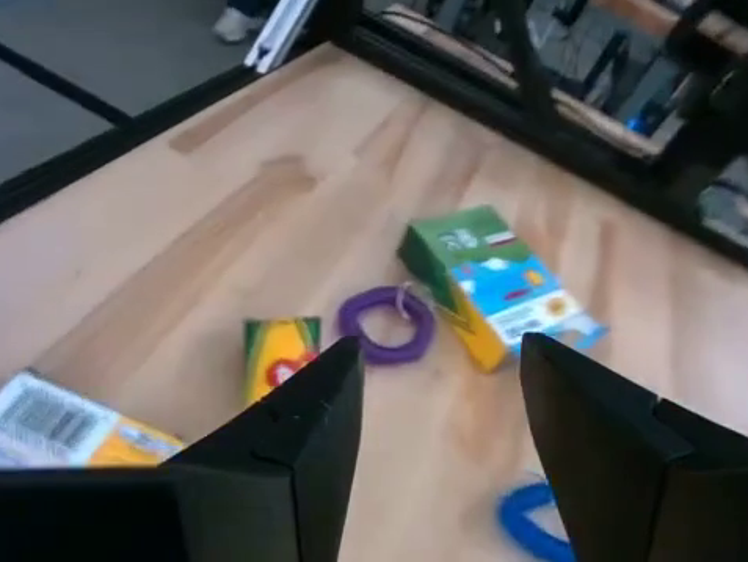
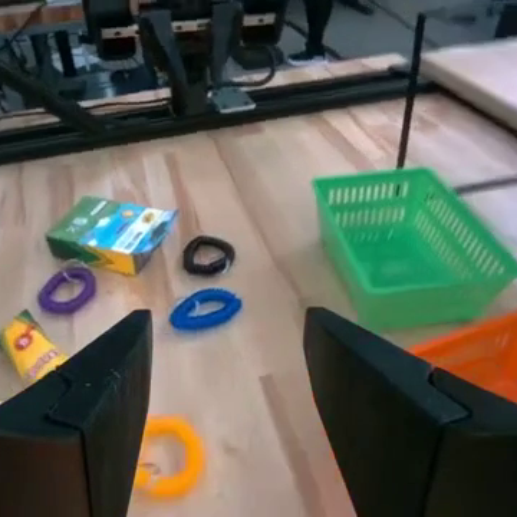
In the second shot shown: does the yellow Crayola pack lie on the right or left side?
Left
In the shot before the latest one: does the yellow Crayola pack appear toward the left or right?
Right
